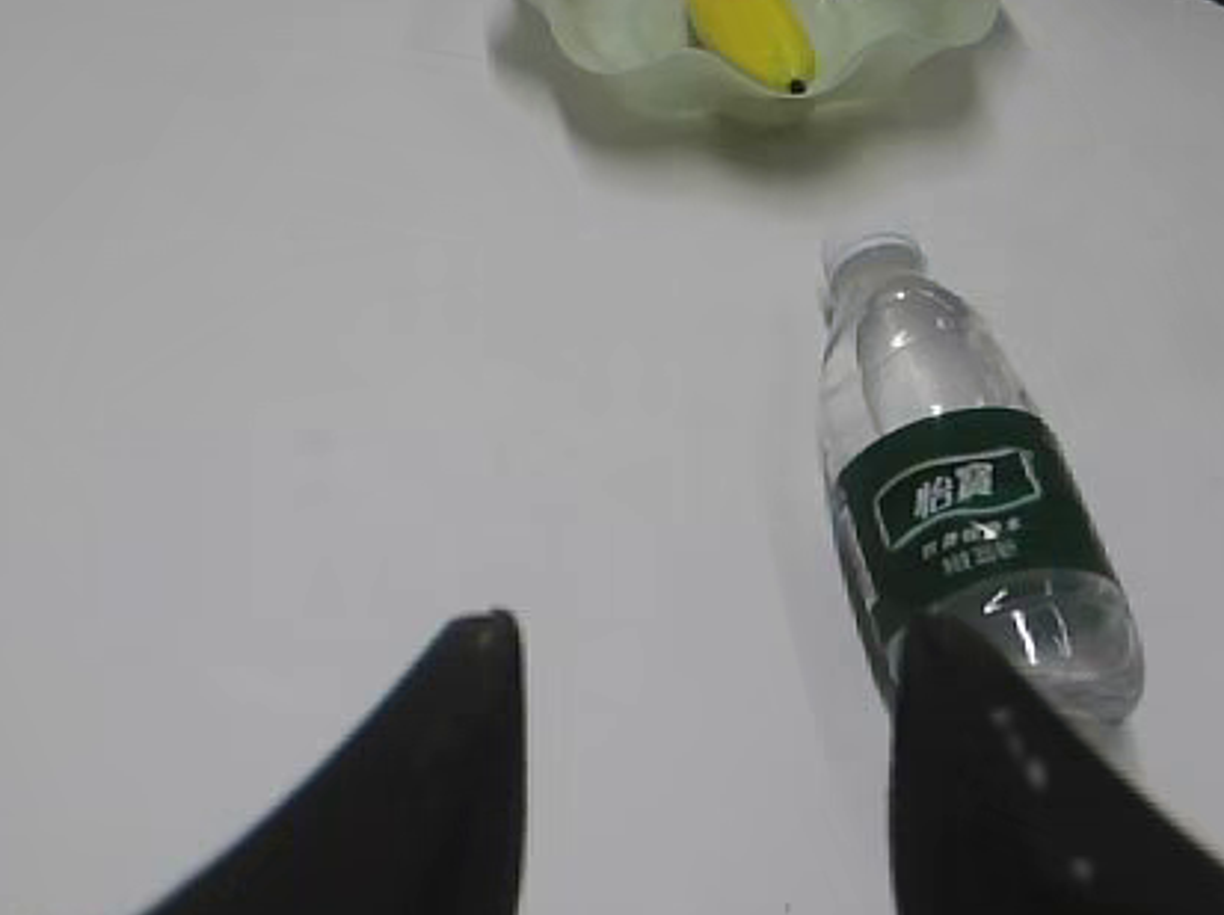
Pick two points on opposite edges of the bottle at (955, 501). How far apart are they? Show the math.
Physical size ~ 6.8 cm
Opposite edges: (833, 542), (1066, 464)
Size in pixels = sqrt((1066 - 833)**2 + (542 - 464)**2) = 246 px
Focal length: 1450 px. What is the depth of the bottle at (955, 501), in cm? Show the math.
Depth = focal length * physical size / size in pixels = 1450 * 6.8 / 246 = 40.1 cm
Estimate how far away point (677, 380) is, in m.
0.468
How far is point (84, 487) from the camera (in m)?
0.428
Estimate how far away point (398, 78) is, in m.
0.565
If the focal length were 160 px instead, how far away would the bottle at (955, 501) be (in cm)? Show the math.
Depth = focal length * physical size / size in pixels = 160 * 6.8 / 246 = 4.4 cm
